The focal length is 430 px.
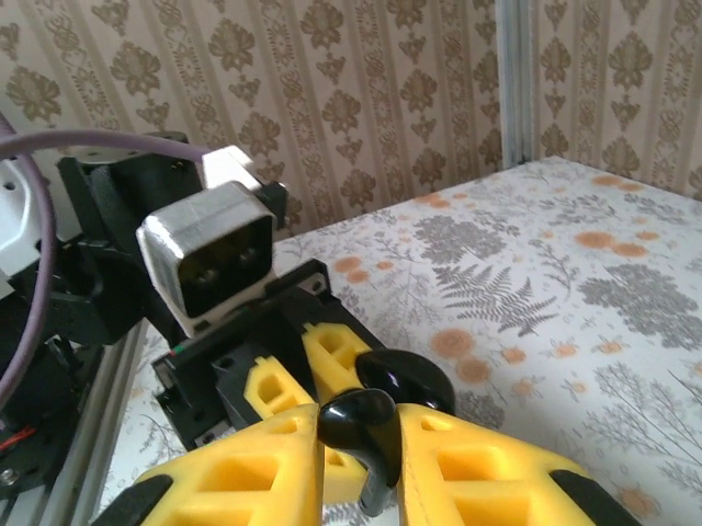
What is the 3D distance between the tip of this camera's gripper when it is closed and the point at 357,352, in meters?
0.092

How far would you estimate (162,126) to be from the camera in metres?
0.651

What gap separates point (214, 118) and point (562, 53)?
0.558 metres

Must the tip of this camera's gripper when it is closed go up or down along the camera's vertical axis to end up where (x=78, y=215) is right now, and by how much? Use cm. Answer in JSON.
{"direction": "up", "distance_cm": 6.2}

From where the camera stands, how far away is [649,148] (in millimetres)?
578

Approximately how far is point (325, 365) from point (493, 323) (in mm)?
278

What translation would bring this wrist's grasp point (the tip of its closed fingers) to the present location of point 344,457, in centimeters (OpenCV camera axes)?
(-0.5, 3.5, 6.2)

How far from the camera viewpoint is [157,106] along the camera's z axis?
0.638 meters

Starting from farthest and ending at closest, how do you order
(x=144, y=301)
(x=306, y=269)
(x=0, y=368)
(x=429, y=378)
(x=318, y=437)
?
(x=0, y=368)
(x=144, y=301)
(x=306, y=269)
(x=429, y=378)
(x=318, y=437)

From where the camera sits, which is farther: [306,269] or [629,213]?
[629,213]

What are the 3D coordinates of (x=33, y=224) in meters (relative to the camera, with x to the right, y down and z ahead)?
(-0.191, -0.023, 0.251)

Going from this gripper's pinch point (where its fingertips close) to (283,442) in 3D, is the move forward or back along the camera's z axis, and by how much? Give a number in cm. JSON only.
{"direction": "back", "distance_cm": 1.9}

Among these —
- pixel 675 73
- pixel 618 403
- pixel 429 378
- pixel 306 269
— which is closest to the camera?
pixel 429 378

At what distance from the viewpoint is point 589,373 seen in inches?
13.40

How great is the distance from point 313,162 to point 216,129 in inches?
6.50

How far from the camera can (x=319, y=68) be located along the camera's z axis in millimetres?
681

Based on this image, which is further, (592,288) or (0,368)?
(592,288)

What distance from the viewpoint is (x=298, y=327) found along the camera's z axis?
192 mm

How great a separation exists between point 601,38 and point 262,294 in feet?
2.094

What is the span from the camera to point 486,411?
0.332 m

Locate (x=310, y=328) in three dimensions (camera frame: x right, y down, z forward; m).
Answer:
(-0.019, 0.029, 0.192)

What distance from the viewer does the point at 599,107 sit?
637 mm

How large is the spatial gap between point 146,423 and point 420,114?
0.633 metres

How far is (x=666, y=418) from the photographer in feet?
0.964

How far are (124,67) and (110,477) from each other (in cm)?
53.7

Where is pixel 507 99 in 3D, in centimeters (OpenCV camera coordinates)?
(28.1, -30.0, 78.1)

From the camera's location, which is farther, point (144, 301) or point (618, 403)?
point (618, 403)
